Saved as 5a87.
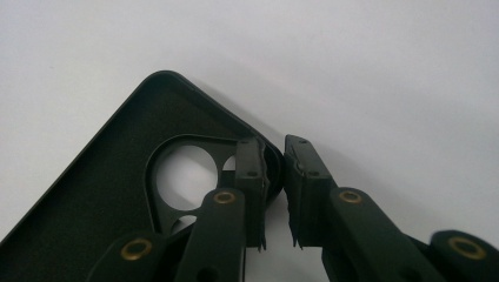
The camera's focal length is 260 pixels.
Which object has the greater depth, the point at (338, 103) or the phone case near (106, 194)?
point at (338, 103)

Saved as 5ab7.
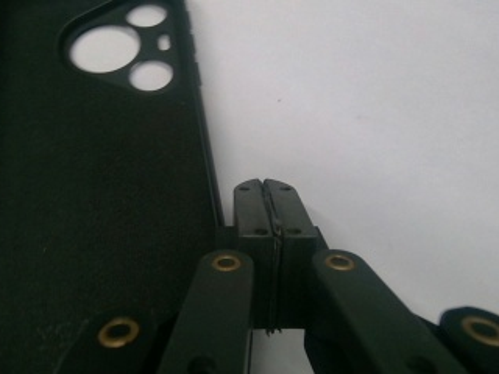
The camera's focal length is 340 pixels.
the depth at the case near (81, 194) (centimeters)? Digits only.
9.6

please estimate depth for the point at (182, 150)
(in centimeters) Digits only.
10.6

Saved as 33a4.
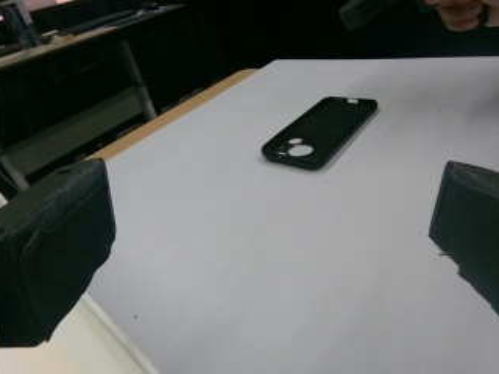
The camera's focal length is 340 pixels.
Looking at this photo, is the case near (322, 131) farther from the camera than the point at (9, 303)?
Yep

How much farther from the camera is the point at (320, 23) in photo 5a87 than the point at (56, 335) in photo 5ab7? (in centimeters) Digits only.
6.4

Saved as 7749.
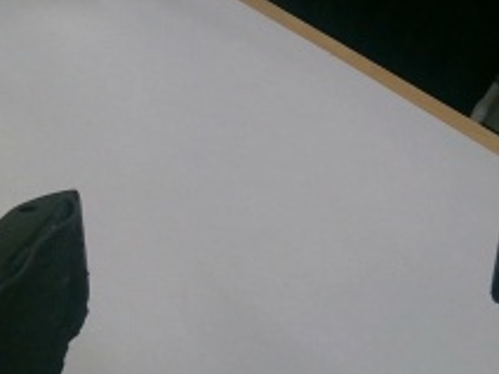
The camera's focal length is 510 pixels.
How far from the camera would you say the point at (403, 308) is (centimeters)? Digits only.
24.4

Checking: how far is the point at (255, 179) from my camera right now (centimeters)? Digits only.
28.6

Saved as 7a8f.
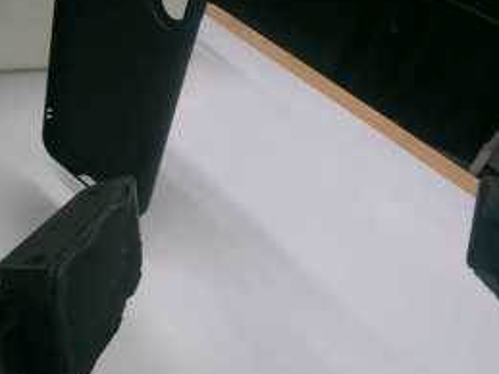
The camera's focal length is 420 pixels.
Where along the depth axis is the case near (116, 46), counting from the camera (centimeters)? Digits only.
18.8

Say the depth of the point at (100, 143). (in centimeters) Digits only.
21.4

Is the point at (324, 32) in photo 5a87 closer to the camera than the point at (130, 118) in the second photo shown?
Nope

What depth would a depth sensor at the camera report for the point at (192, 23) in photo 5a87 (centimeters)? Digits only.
15.1

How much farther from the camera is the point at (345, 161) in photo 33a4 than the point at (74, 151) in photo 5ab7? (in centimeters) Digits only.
25.9

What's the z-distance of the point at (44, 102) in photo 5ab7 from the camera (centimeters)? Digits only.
11.2

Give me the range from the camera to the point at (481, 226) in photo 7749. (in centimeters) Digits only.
32.3

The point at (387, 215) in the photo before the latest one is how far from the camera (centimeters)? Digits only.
30.1

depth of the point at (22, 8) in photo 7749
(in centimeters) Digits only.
35.6

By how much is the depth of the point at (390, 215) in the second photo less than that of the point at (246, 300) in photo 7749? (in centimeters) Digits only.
9.8

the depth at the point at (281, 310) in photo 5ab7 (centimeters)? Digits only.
7.3

